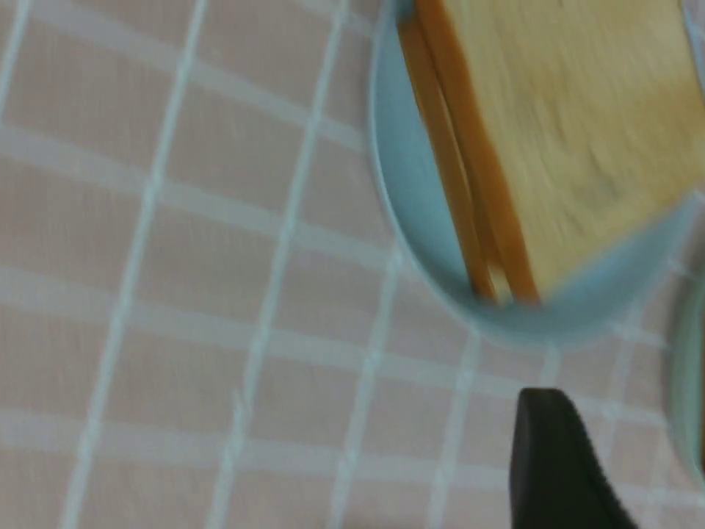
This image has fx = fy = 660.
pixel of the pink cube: pink cube not found
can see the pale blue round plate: yep
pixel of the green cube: no green cube in this image
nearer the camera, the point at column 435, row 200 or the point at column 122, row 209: the point at column 122, row 209
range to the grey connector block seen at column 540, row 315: grey connector block not found
